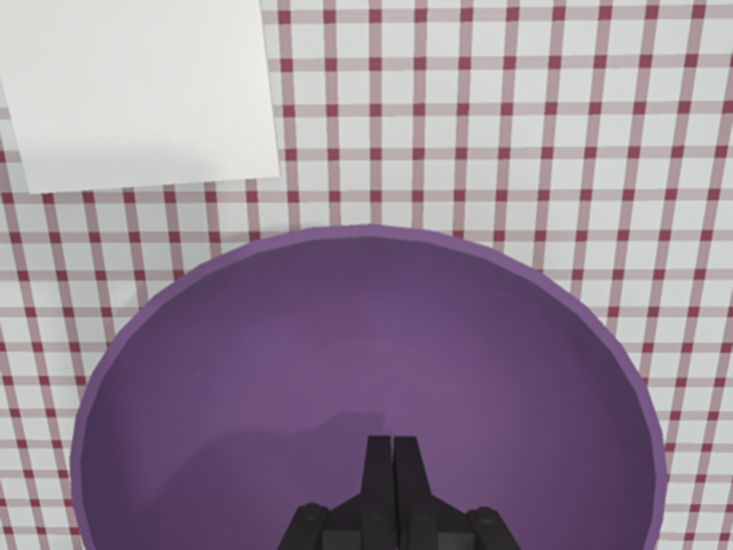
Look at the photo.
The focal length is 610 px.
I want to know the distance between the gripper fingertips and the tile at [138, 92]. Answer in millimetres. Leave out the unit. 128
how do i move the hand so it points straight at the bowl at [345, 362], left/right and up/down
Answer in millimetres. left: 14, up: 18
lateral offset of the surface at [239, 325] from the gripper fingers? Answer in millimetres. left: 46
Gripper needs to face the surface at [61, 315]. What's the shift across and up/down? Answer in millimetres. left: 108, up: 32
Tool tip moves 10 mm along its heading. Still short of the bowl at [345, 362] afterwards? True or false? true
Tell me the along-axis distance from the gripper's tips to the surface at [561, 227]. Answer in millimetres. Leave out the unit. 28
lateral/vertical alignment correction for the surface at [561, 227]
Answer in millimetres. right: 52, up: 63
vertical offset of the surface at [239, 325] from the tool axis in the tool frame? Answer in millimetres. up: 35
